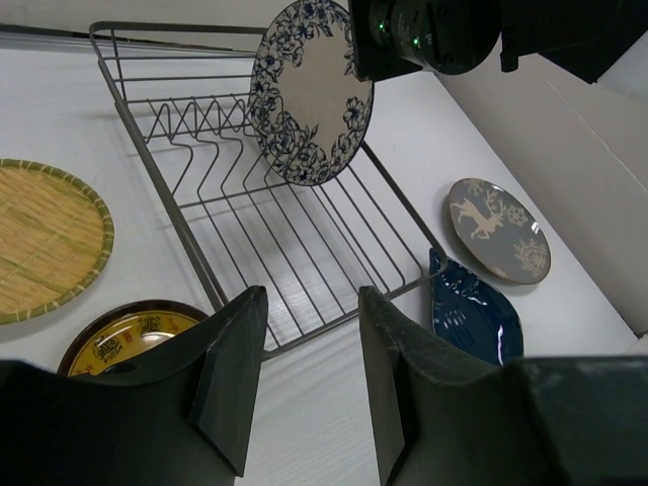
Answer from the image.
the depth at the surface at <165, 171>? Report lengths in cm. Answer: I'd say 48.5 cm.
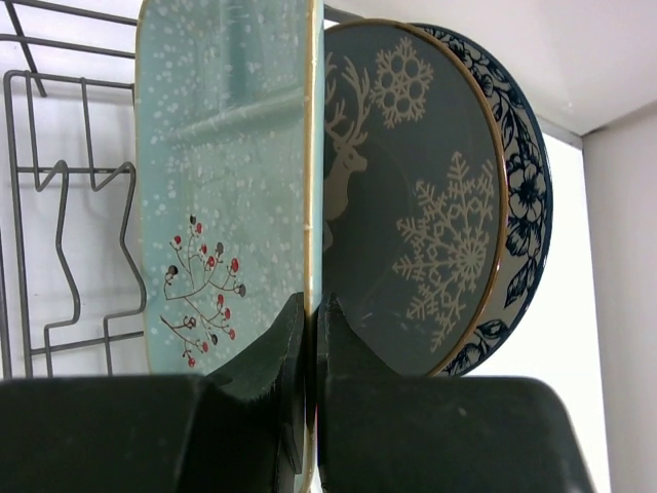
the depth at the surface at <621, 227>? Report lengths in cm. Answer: I'd say 61.1 cm.
